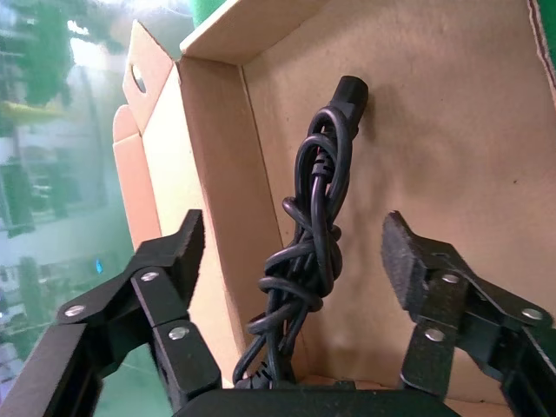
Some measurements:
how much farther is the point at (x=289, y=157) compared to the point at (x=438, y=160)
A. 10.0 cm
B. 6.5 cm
B
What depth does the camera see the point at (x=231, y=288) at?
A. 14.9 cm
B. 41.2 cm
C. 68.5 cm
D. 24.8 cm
D
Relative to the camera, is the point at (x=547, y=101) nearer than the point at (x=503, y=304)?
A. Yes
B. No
B
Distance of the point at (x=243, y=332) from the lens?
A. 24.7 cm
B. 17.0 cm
A
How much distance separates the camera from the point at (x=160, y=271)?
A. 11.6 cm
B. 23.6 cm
A
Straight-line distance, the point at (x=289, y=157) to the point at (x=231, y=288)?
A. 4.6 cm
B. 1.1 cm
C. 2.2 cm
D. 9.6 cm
D
